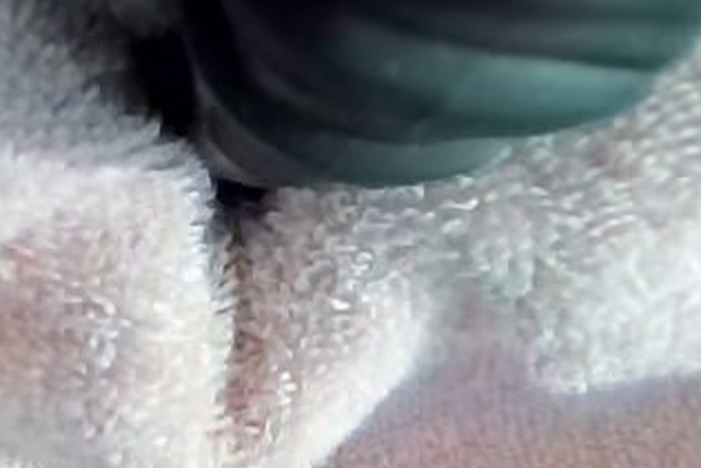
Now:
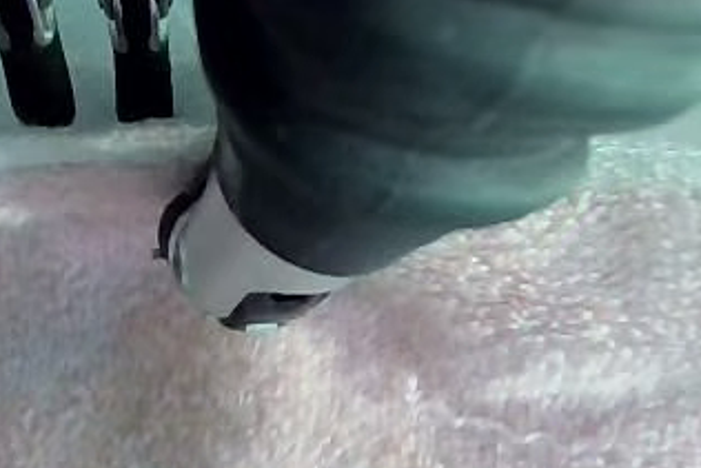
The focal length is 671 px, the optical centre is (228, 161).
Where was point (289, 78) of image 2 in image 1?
on the gripper
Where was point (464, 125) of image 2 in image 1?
on the gripper
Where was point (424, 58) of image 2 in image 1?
on the gripper
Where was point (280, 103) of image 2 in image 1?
on the gripper
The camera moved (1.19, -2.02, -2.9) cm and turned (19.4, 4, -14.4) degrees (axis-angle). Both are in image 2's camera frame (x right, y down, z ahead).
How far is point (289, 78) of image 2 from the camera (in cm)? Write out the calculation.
Match in image 1: it moves with the camera, so can't triangulate
Depth ≈ 6.4 cm
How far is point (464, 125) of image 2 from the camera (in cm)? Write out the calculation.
Match in image 1: it moves with the camera, so can't triangulate
Depth ≈ 6.2 cm
